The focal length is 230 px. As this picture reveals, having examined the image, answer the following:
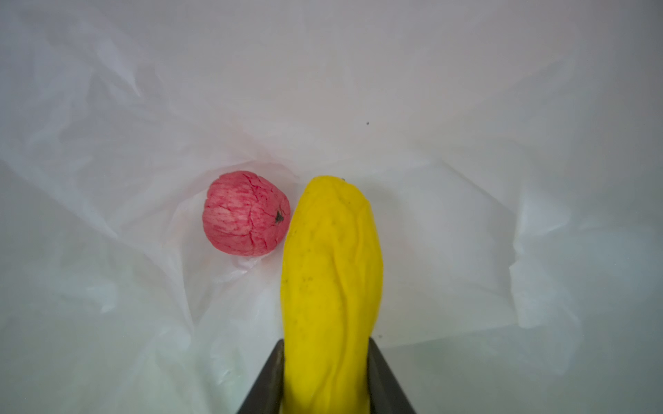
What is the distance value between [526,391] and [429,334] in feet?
0.184

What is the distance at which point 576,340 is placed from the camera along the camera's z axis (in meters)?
0.142

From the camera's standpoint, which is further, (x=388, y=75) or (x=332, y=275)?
(x=388, y=75)

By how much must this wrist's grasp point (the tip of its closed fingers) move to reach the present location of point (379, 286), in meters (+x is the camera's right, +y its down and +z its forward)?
(0.023, -0.025, -0.001)

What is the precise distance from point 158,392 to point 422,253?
224 mm

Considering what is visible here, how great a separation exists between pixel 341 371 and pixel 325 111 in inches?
9.00

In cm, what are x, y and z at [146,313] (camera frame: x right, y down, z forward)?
(-16.0, 7.9, 20.8)

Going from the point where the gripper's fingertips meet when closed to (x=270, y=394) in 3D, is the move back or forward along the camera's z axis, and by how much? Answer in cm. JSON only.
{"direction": "back", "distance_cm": 2.7}

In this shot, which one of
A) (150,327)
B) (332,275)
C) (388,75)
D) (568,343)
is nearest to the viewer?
(332,275)

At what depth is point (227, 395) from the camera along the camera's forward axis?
0.534ft

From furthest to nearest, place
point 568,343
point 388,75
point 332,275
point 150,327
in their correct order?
point 388,75 > point 150,327 > point 568,343 > point 332,275

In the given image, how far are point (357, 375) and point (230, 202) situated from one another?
5.71 inches

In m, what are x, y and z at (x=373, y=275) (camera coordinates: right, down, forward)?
(0.019, 0.020, 0.090)

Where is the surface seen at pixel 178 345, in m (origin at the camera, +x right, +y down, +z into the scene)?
(-0.119, 0.096, 0.188)

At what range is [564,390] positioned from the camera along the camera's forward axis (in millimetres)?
132

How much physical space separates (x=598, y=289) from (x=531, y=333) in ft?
0.180

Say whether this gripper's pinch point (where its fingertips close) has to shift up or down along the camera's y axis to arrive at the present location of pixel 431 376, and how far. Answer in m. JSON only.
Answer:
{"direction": "down", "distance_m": 0.043}

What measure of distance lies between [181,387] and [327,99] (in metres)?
0.270

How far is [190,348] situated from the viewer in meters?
0.185

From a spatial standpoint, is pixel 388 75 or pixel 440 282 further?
pixel 388 75

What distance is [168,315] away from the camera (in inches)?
8.00

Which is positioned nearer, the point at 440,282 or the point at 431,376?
the point at 431,376

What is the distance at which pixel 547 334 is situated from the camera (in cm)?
14.6

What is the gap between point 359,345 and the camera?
79 mm

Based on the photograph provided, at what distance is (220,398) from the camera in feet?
0.535

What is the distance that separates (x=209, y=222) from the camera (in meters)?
0.181

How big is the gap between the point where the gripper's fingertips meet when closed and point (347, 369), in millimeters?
22
